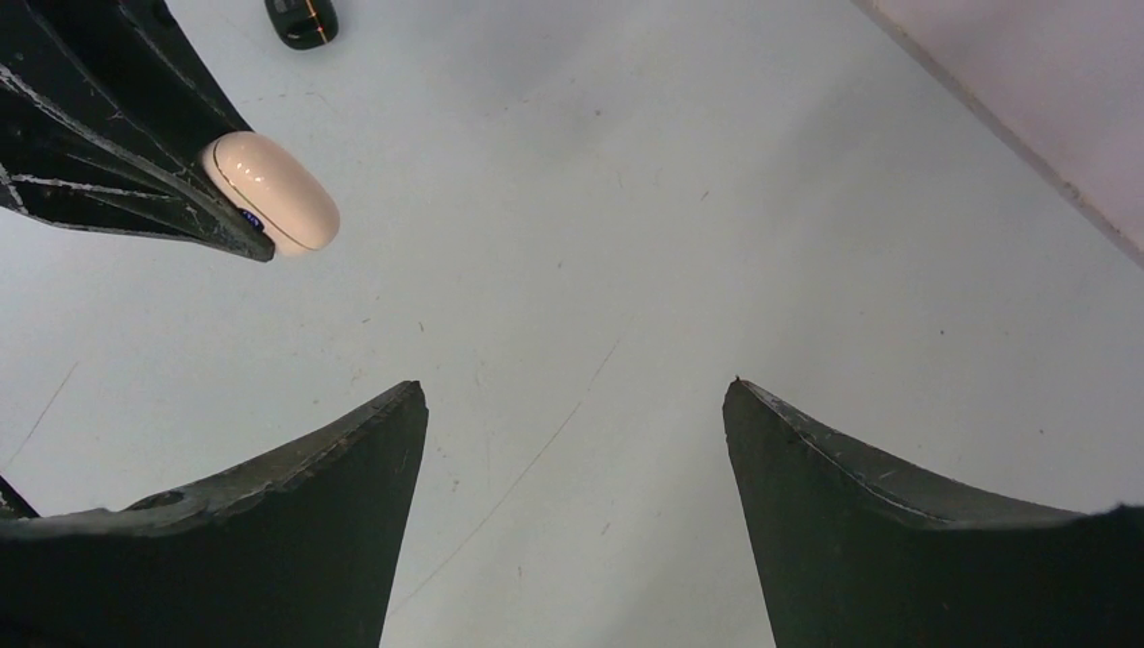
The real width of the off-white earbud is roughly 1 in.
From the lens, the off-white earbud is about 8 in away.
